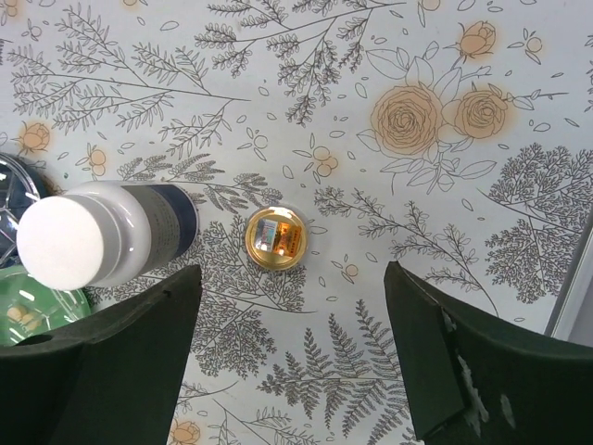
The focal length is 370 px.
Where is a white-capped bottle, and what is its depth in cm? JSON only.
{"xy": [102, 234], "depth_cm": 14.3}
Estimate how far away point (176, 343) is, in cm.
11.8
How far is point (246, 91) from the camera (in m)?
0.214
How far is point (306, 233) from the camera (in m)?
0.209
